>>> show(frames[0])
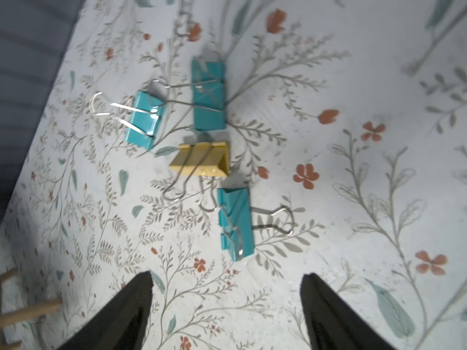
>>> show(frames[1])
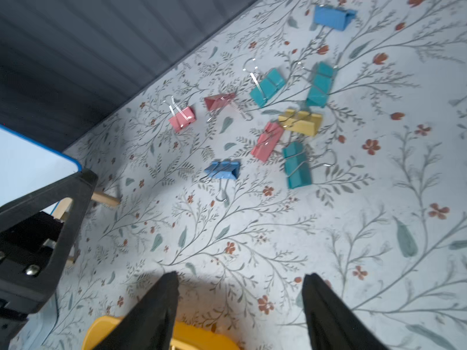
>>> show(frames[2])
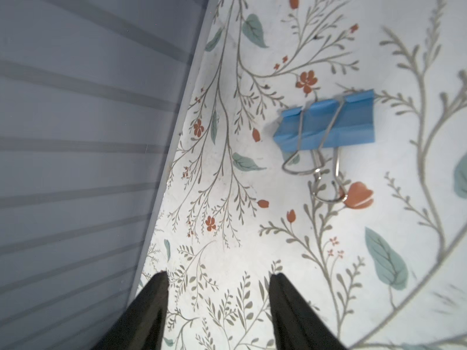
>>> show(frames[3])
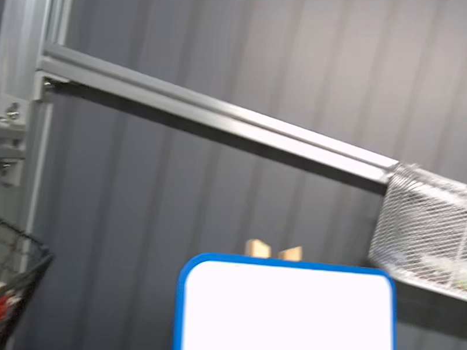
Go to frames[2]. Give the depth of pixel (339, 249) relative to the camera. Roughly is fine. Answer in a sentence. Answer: It's 13 cm away.
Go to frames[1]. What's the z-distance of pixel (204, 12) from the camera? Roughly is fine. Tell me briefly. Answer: 40 cm or so.
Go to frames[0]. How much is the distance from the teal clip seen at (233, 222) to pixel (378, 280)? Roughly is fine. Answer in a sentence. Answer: I get 10 cm.
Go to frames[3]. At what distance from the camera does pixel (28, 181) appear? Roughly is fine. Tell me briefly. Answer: Roughly 53 cm.
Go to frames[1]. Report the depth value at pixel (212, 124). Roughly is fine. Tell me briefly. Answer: Looks like 35 cm.
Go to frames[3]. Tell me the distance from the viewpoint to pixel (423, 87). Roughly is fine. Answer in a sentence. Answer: It's roughly 49 cm from the lens.
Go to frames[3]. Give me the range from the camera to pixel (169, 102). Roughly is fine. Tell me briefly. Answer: Maybe 51 cm.
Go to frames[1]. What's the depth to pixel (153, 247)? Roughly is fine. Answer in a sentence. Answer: I'd estimate 35 cm.
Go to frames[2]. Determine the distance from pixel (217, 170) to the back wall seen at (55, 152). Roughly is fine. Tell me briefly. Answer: Looks like 15 cm.
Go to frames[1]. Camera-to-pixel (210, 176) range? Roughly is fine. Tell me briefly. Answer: Roughly 32 cm from the viewpoint.
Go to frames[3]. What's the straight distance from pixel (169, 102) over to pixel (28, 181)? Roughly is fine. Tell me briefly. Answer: About 19 cm, straight-line.
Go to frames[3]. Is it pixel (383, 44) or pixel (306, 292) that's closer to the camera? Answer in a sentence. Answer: Pixel (306, 292) is closer.
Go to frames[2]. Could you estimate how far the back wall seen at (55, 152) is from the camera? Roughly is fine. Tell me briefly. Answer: Looks like 17 cm.
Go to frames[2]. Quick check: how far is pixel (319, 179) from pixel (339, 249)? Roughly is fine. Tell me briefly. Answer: Close to 4 cm.
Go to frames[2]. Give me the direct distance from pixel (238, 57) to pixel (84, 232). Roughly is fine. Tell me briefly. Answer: About 26 cm.
